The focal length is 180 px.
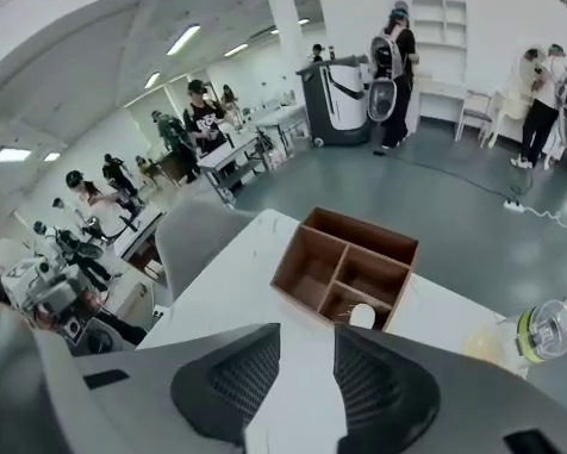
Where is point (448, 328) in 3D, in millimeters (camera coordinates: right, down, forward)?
(276, 172, 204)

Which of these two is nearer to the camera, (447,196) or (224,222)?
(224,222)

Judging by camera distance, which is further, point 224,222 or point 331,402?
point 224,222

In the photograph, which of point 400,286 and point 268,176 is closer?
point 400,286

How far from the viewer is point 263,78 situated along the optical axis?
5.707 meters

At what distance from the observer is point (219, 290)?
1.384 ft

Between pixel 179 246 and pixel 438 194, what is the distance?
6.208ft

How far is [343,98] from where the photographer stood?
1.739m

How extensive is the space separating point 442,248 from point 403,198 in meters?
0.562

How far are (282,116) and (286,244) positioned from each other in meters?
2.496

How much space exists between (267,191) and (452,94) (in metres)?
2.593

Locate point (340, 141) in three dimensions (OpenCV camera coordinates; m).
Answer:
(0.696, -1.107, 2.127)

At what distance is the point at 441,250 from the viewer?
3.140 ft

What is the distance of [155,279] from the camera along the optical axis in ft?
6.398

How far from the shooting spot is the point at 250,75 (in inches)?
227.43

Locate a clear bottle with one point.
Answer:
(543,333)

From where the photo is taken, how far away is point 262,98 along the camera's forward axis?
20.713ft

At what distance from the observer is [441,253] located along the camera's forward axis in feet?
3.107
